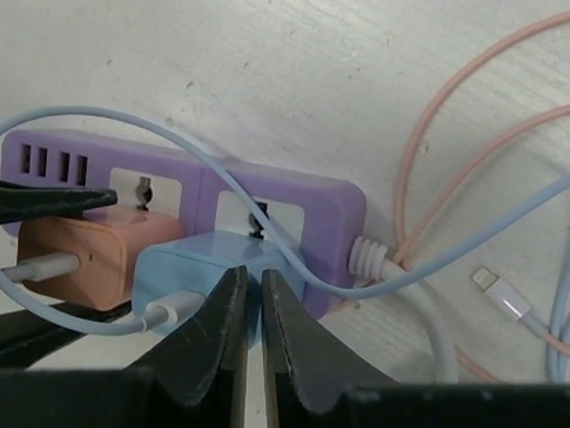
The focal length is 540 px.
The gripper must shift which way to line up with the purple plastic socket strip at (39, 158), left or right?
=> Left.
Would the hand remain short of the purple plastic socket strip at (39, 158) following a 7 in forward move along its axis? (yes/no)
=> No.
